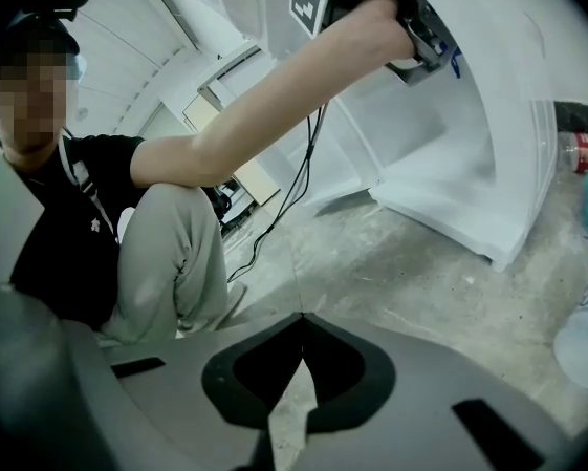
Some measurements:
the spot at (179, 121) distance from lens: 1.896 m
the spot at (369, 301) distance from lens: 0.213 m
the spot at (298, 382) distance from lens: 0.178 m
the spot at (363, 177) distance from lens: 0.331 m
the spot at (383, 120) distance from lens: 0.243 m
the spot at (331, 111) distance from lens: 0.259 m
